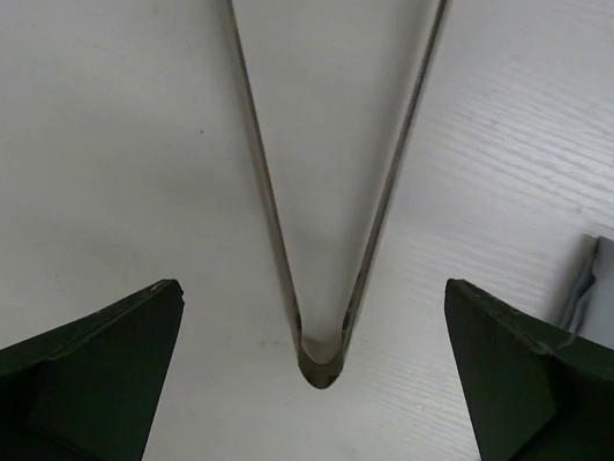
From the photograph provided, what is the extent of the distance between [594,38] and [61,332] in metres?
0.223

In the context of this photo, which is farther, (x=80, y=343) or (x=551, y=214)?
(x=551, y=214)

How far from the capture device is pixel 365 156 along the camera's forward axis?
0.678ft

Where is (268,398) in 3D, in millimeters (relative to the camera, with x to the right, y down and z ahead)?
(-20, 85, 229)

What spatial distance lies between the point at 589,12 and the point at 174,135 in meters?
0.191

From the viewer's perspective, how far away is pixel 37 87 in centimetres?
22.3

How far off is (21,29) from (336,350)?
0.215 meters

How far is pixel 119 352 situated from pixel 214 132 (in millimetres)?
128

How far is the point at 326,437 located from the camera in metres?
0.228

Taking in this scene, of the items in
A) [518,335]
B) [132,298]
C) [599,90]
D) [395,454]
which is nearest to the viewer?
[518,335]

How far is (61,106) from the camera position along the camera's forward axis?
0.223 meters

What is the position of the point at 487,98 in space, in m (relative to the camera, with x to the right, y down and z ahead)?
(0.080, -0.058, 0.196)

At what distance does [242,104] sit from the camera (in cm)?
21.1

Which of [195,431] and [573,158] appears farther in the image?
[195,431]

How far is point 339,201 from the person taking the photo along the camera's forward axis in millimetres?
211

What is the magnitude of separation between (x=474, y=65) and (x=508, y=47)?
0.051 ft

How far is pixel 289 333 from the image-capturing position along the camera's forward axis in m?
0.223

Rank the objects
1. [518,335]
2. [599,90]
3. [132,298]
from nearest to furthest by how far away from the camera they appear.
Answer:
[518,335] → [132,298] → [599,90]

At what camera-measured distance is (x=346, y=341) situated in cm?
21.9

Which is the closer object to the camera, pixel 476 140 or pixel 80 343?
pixel 80 343

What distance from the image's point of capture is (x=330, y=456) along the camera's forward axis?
8.99 inches

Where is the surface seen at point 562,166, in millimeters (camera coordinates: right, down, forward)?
(114, -28, 195)

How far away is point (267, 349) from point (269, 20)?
0.508ft
